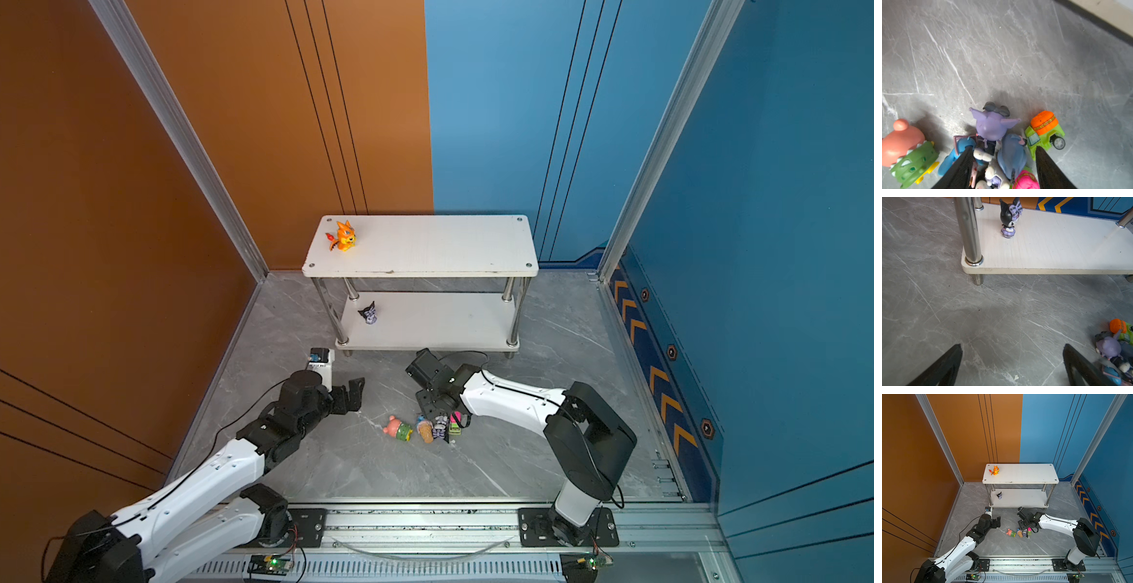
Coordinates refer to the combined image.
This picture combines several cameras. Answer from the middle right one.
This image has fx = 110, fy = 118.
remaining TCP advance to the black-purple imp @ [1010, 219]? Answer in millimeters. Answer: 156 millimeters along the approach axis.
